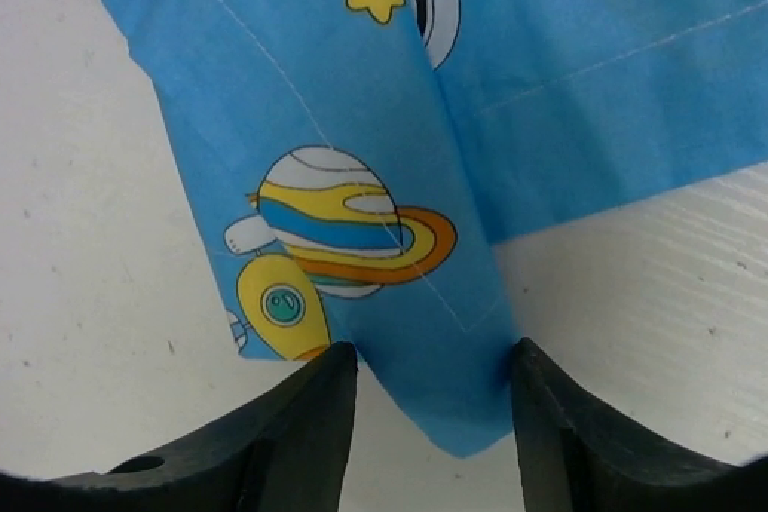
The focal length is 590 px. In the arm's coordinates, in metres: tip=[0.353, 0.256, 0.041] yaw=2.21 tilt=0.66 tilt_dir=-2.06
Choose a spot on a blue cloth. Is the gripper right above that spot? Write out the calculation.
Blue cloth: at (395, 95)
Where the gripper would land: (432, 353)
Error right in the picture ~ -0.002 m
Error up in the picture ~ 0.063 m
Picture right, in the arm's axes = (cos(yaw), sin(yaw)) = (cos(2.21), sin(2.21)) = (-0.597, 0.803)
Picture up, in the arm's axes = (-sin(yaw), cos(yaw)) = (-0.803, -0.597)
Move = error right * picture right + error up * picture up = -0.002 * (-0.597, 0.803) + 0.063 * (-0.803, -0.597) = (-0.049, -0.039) m
Target = tip + move = (0.353, 0.256) + (-0.049, -0.039) = (0.304, 0.217) m
Length of the move = sqrt((-0.049)**2 + (-0.039)**2) = 0.063 m
Lined up (within 0.02 m)? 0.063 >= 0.02, so no
